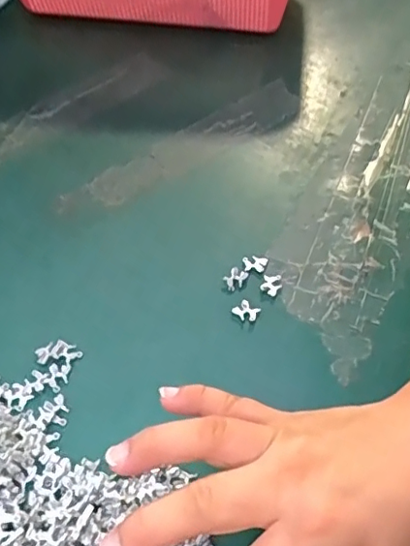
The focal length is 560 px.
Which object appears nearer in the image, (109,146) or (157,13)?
(109,146)

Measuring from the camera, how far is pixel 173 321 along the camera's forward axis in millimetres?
340

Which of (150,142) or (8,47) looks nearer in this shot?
(150,142)

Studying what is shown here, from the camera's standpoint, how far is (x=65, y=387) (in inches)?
12.24

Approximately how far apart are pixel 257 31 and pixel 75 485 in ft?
1.41

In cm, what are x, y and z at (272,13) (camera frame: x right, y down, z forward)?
(6.1, -23.1, 50.5)

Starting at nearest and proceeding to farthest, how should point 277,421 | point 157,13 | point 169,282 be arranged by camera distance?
point 277,421, point 169,282, point 157,13

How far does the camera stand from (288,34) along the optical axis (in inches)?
21.12

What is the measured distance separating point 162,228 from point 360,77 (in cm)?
24.3

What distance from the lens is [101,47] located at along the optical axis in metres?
0.53

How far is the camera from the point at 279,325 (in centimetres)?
33.6

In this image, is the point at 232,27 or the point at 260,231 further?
the point at 232,27

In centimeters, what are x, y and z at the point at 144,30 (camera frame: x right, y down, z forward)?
(-5.4, -22.4, 53.8)

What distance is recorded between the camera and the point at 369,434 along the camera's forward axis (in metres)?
0.23

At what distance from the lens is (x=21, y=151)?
1.431 ft

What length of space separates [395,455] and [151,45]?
43.4 cm

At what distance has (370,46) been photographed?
0.52m

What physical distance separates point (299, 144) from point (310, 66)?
0.11m

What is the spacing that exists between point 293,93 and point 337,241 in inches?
6.69

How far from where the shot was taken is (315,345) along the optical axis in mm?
327

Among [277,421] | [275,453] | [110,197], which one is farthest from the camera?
[110,197]

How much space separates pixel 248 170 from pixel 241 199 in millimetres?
31

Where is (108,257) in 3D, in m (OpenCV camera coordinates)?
(-0.062, -0.010, 0.373)
